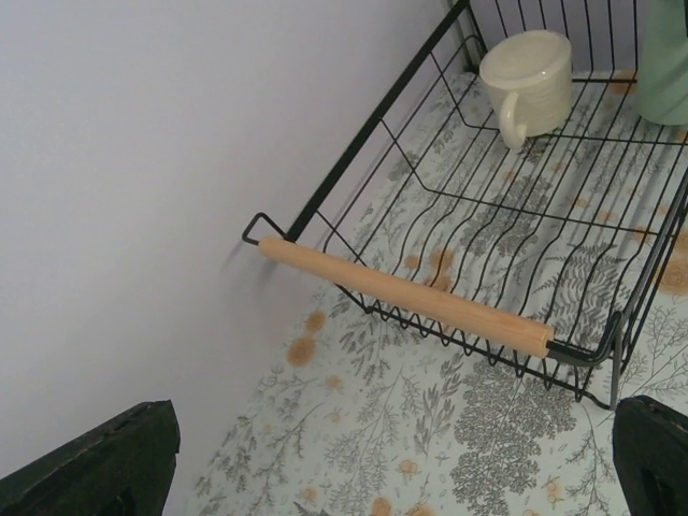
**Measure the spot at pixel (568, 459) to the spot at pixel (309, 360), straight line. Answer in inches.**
Around 11.8 inches, point to point.

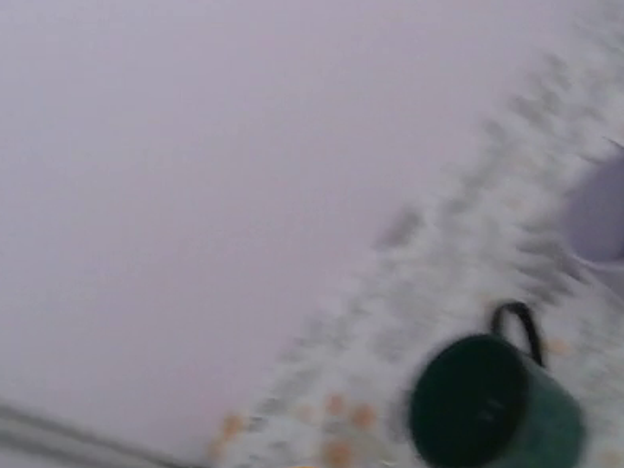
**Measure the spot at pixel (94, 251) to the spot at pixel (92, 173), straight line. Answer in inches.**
Around 2.7 inches, point to point.

